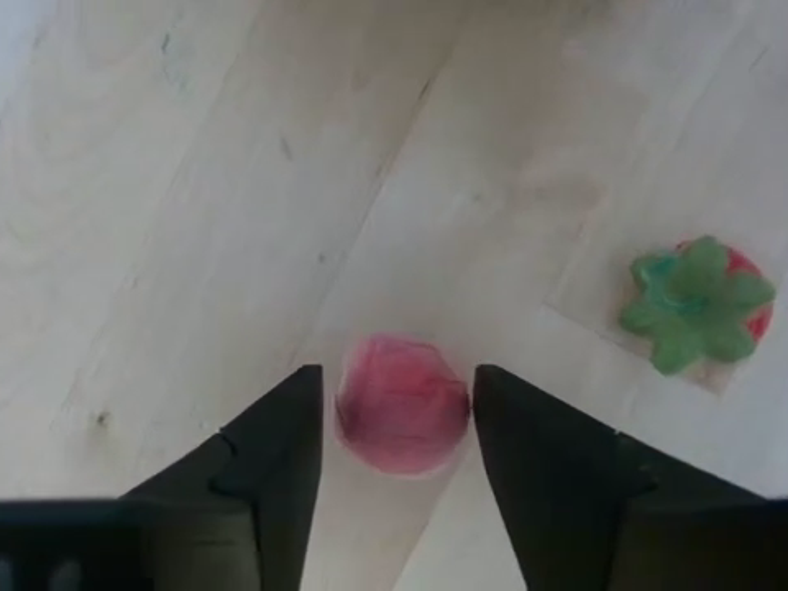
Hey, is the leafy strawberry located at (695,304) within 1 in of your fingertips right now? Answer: no
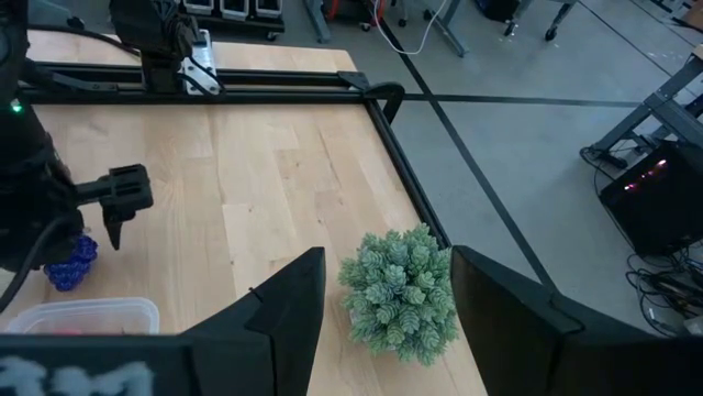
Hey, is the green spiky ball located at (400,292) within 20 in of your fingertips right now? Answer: yes
